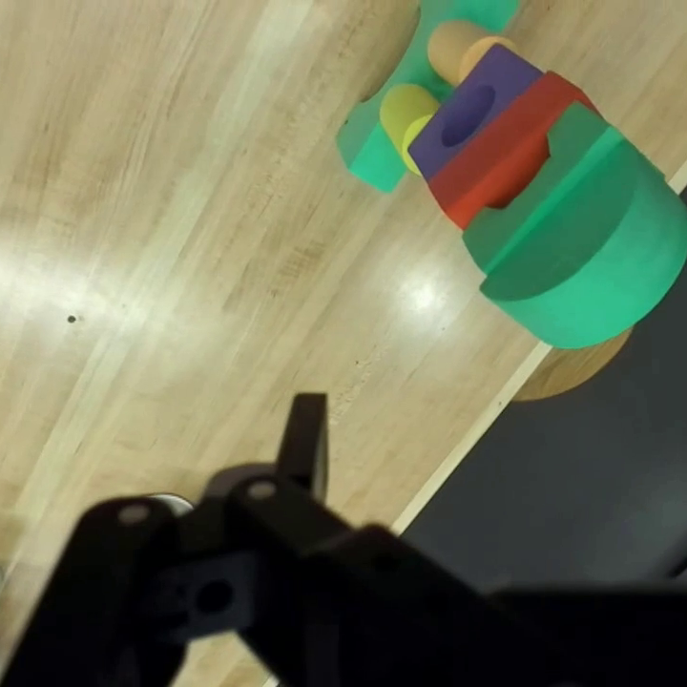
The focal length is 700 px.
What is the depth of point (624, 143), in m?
0.268
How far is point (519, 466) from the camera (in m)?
2.372
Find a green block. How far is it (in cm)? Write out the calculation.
Position in the image: (580, 254)
Opposite edges: (516, 319), (649, 162)
Apparent size = sqrt((649 - 516)^2 + (319 - 162)^2) = 206 px
Actual size ≈ 7.7 cm
Distance from the camera = focal length * actual size / apparent size = 700 * 7.7 / 206 = 26.2 cm
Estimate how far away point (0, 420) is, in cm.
64.1
